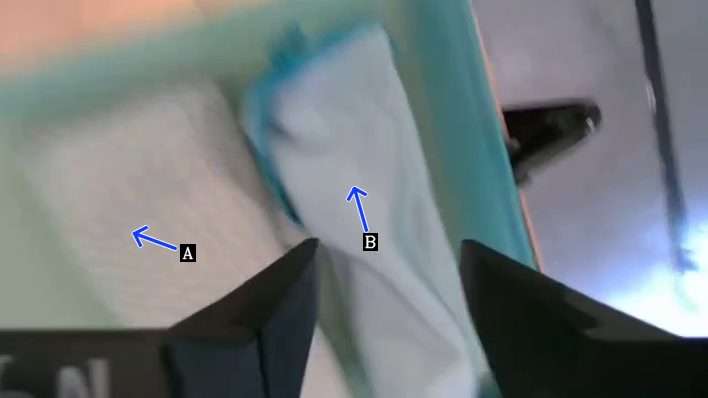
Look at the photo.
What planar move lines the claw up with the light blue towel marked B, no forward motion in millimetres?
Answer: left by 9 millimeters / up by 8 millimeters
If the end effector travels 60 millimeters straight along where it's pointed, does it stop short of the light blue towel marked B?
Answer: no
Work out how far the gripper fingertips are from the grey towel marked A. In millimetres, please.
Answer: around 99 millimeters
